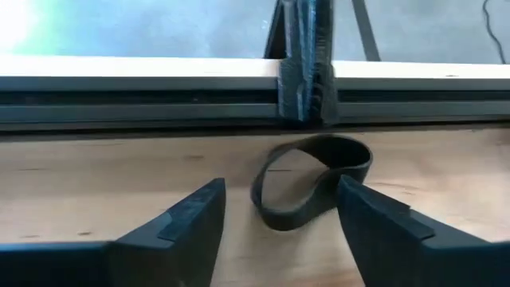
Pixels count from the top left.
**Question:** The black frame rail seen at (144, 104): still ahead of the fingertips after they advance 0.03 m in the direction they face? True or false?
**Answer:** False

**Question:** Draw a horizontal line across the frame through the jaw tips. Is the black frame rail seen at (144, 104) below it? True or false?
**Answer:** False

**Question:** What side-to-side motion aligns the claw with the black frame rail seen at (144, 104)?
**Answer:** Left: 61 mm

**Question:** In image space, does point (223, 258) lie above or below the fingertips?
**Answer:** Below

